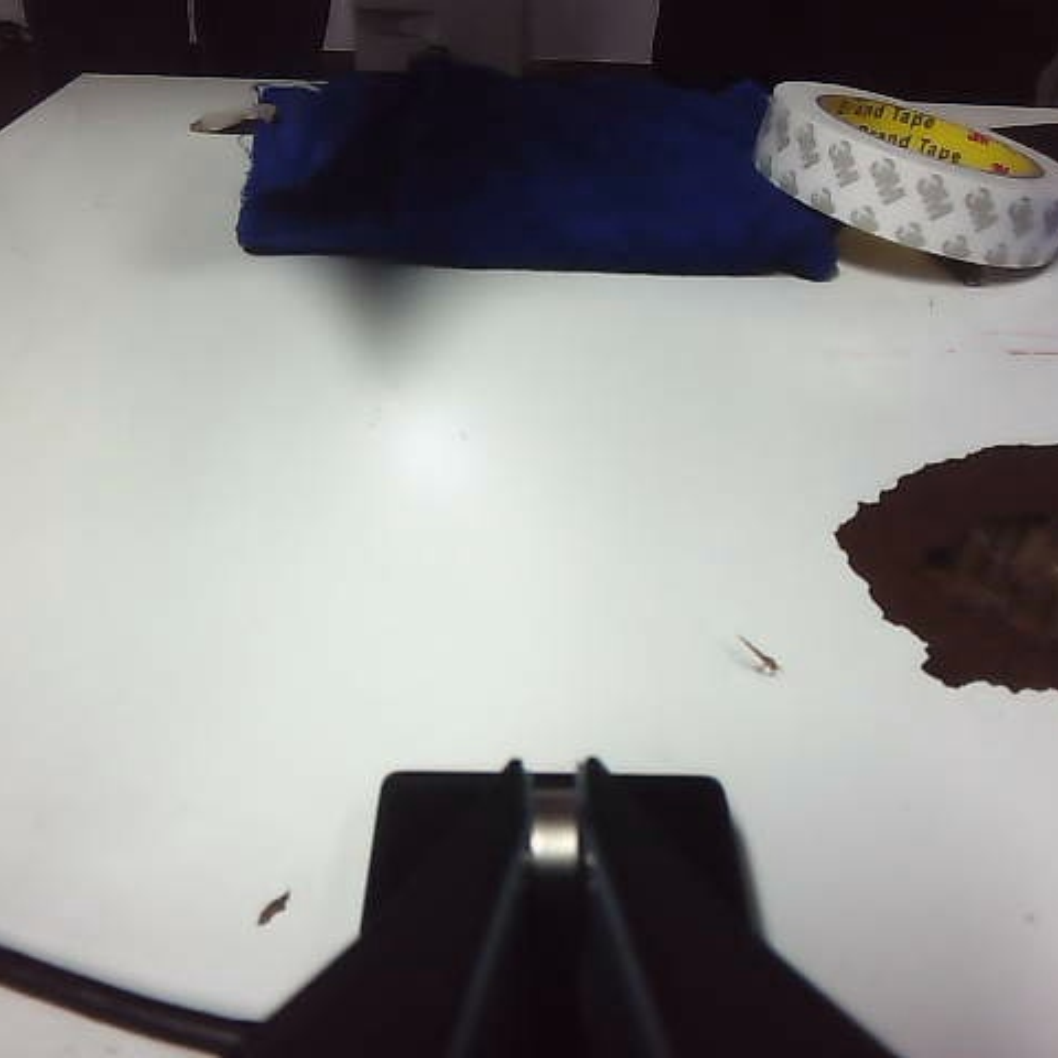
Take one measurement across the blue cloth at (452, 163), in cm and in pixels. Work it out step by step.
Physical span ≈ 19.0 cm
Opposite edges: (255, 150), (767, 184)
Span in pixels = √((767 − 255)² + (184 − 150)²) = 513 px
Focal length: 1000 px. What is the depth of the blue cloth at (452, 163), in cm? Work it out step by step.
Depth = focal length × physical span / span in pixels = 1000 × 19.0 / 513 = 37.0 cm
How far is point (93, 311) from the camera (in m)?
0.291
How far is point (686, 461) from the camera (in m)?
0.245
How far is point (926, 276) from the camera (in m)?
0.342
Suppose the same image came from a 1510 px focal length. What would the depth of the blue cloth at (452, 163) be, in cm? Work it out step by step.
Depth = focal length × physical span / span in pixels = 1510 × 19.0 / 513 = 55.9 cm
